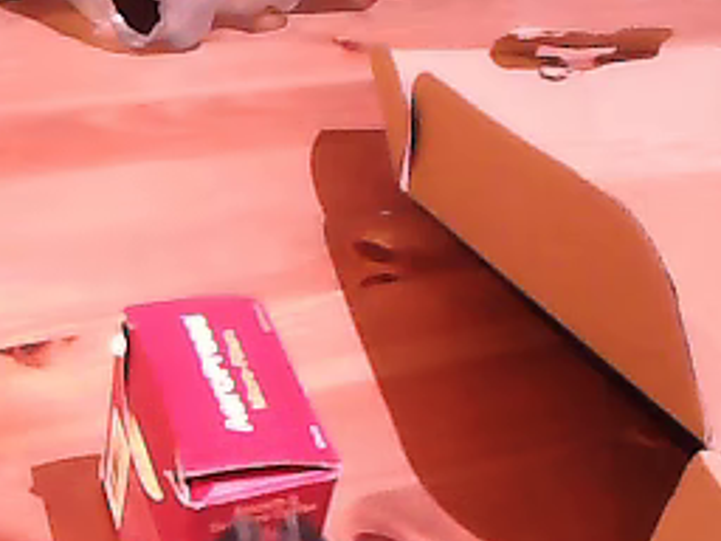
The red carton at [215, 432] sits 299 millimeters from the camera.
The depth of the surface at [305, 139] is 549 millimeters.
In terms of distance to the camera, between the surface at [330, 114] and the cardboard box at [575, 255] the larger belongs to the surface at [330, 114].
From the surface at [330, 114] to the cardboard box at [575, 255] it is 214 millimeters.
